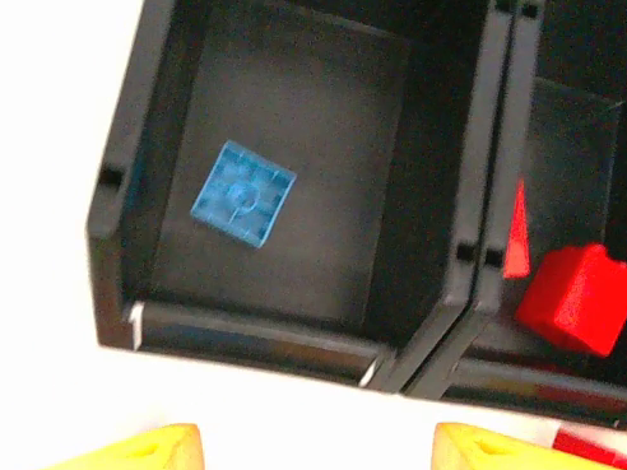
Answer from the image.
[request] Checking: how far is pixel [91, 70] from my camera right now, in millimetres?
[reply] The camera is 225 mm from pixel [91, 70].
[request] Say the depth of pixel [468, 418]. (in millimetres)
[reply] About 240 mm.
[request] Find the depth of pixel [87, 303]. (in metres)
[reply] Roughly 0.213 m from the viewpoint.
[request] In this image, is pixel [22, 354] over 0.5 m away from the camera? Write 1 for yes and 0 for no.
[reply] 0
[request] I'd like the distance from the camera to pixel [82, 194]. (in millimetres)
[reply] The camera is 218 mm from pixel [82, 194].
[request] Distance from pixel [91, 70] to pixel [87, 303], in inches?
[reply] Estimated: 4.1 in.
